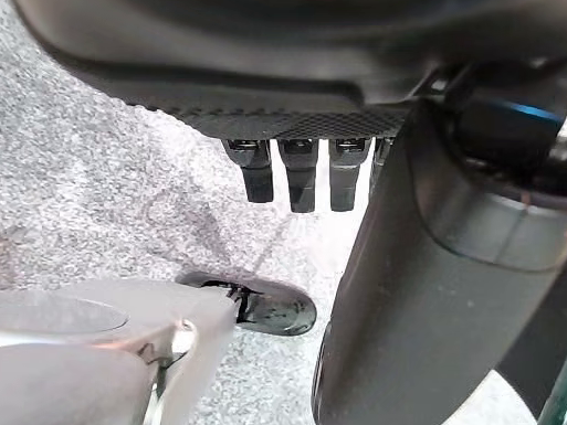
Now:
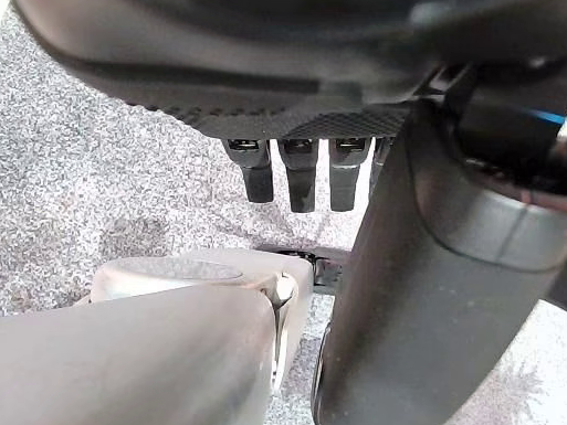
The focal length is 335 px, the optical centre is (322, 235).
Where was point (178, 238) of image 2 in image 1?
[96, 257]
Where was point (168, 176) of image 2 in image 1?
[95, 187]
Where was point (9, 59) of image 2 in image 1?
out of view
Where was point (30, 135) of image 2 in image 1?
out of view
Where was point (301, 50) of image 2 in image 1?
on the gripper
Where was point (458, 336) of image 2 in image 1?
on the gripper
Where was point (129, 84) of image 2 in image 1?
on the gripper
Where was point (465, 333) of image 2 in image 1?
on the gripper
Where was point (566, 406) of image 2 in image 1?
out of view
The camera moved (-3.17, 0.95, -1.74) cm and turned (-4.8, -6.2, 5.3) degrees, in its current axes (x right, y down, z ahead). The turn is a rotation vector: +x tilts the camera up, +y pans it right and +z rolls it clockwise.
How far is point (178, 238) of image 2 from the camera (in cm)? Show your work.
Match in image 1: (96, 257)
Lens distortion: small
Corrected for the turn = (96, 257) rotated by (4.8, 6.2, -5.3) degrees = (148, 246)
Shift in x = 148 - 178 = -30 px
Pixels from centre = 148 - 322 = -174 px
Depth = (focal length * move right - pixels from centre * move ahead) / shift = (335 * (-3.17) - (-174) * (-1.74)) / (-30) = (-1061.95 - 302.76) / (-30) = -1364.71 / (-30) = 45.5 cm
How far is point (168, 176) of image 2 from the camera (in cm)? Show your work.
Match in image 1: (95, 187)
Lens distortion: small
Corrected for the turn = (95, 187) rotated by (4.8, 6.2, -5.3) degrees = (138, 181)
Shift in x = 138 - 168 = -30 px
Pixels from centre = 138 - 322 = -184 px
Depth = (focal length * move right - pixels from centre * move ahead) / shift = (335 * (-3.17) - (-184) * (-1.74)) / (-30) = (-1061.95 - 320.16) / (-30) = -1382.11 / (-30) = 46.1 cm
